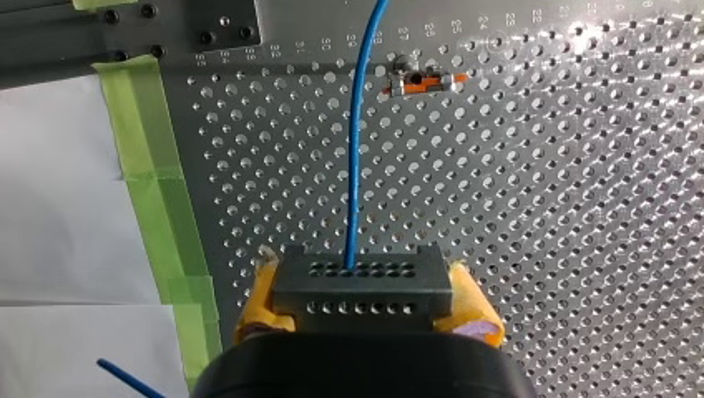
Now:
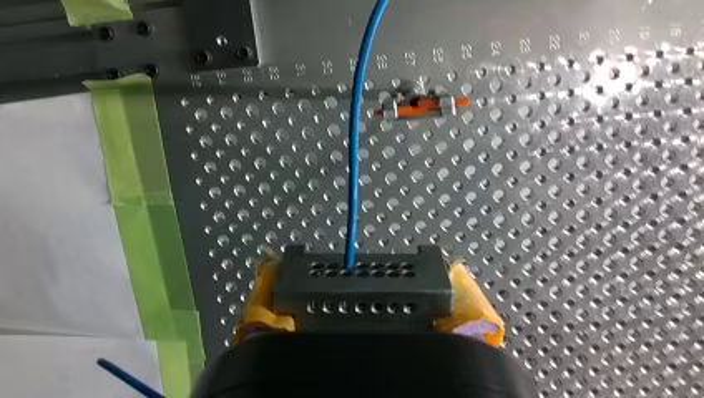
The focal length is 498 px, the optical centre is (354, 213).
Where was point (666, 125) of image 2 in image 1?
[639, 89]
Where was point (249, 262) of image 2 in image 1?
[258, 229]
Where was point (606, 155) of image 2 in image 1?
[585, 118]
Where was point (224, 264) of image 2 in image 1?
[234, 232]
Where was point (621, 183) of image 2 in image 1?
[599, 144]
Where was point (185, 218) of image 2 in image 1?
[194, 190]
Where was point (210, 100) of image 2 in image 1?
[214, 78]
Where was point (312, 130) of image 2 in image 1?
[314, 104]
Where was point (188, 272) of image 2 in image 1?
[200, 241]
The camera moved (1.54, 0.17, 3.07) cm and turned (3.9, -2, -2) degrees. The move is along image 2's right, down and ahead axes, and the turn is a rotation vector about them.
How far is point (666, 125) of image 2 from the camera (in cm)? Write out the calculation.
In image 1: (639, 89)
Lens distortion: small
Without the rotation = (639, 89) rotated by (-3.9, 2, 2) degrees = (662, 133)
Parallax in y = 133 - 125 = 8 px, too small to triangulate
Estimated depth: about 36.0 cm
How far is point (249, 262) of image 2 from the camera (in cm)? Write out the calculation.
In image 1: (258, 229)
Lens distortion: small
Without the rotation = (258, 229) rotated by (-3.9, 2, 2) degrees = (274, 260)
Parallax in x = 274 - 249 = 25 px
Pixels from centre = 274 - 354 = -80 px
Depth = (focal length * move right - pixels from centre * move ahead) / parallax = (498 * 1.54 - (-80) * 3.07) / 25 = (766.92 - (-245.6)) / 25 = 1012.52 / 25 = 40.5 cm
